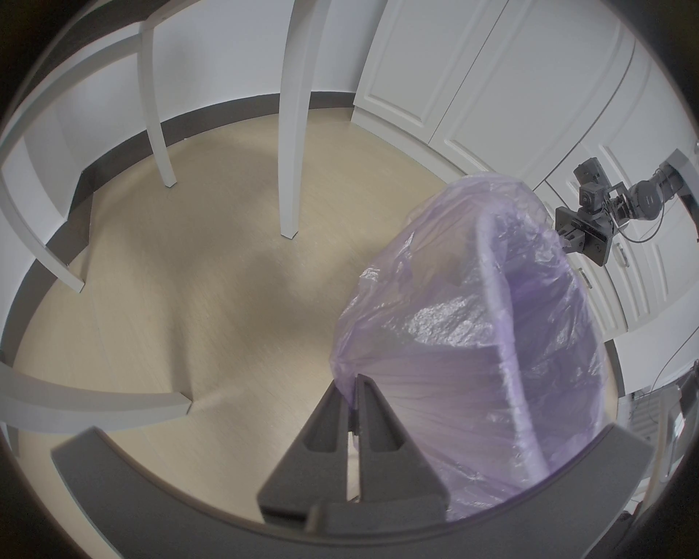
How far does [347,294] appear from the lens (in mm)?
322

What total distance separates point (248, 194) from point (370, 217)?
282 mm

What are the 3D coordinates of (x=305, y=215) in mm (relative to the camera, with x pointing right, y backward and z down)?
(-89, -379, -139)

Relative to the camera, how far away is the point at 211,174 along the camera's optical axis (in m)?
0.37

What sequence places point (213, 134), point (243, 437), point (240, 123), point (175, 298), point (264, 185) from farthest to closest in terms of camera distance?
point (240, 123)
point (213, 134)
point (264, 185)
point (175, 298)
point (243, 437)

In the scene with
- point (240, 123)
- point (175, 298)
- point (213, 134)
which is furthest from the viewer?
point (240, 123)

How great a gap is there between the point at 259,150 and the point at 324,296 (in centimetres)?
49.5

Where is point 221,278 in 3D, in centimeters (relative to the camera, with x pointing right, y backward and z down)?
(-20.8, -27.3, -0.4)

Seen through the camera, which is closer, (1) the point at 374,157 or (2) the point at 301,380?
(2) the point at 301,380

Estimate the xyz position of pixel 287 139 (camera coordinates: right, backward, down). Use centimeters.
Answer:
(-7.3, -18.5, -16.8)

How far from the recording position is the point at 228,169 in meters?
0.39

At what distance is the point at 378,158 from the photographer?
1.946ft

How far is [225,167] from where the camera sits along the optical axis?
1.295 feet

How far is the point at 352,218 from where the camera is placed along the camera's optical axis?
40.9 cm

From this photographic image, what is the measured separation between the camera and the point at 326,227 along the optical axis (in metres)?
0.38

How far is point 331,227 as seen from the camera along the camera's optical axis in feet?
1.25

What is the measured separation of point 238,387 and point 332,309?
182mm

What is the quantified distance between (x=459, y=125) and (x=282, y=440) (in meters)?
0.92

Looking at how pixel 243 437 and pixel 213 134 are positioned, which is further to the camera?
pixel 213 134

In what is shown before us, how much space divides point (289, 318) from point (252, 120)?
2.640 feet

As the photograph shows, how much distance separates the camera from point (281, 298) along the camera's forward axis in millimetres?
287

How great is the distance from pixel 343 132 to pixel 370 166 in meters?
0.27

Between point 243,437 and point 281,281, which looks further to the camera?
point 281,281
